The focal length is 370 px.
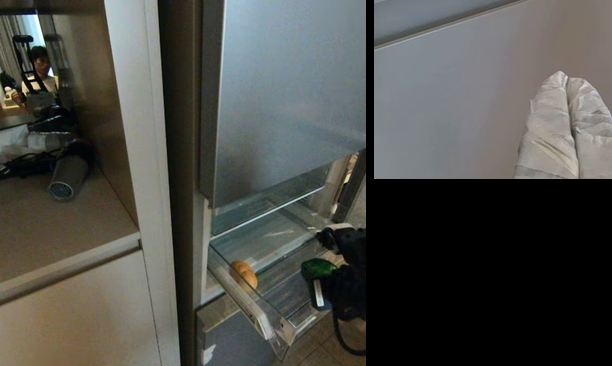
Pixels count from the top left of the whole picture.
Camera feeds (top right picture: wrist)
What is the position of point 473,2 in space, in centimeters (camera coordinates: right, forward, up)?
(-1.2, 24.0, 5.5)

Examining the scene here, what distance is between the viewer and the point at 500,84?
25.5 cm

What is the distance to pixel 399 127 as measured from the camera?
0.228 m

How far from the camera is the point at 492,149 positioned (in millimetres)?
287

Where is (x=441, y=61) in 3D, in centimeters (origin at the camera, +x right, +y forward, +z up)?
(-2.9, 22.2, 1.6)

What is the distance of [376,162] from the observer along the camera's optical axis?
0.763 feet

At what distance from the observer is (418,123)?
23.4 cm

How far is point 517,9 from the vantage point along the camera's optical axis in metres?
0.240

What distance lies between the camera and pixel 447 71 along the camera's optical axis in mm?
226

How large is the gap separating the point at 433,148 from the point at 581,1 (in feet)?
0.477

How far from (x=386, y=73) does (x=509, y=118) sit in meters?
0.101

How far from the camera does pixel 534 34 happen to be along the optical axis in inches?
10.01

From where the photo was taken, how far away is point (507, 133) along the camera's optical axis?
0.934 ft

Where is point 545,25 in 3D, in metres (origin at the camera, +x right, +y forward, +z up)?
(0.037, 0.261, 0.045)

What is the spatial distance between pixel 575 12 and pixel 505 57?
0.223 feet

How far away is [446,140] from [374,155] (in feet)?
0.155

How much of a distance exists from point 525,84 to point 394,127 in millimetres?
95
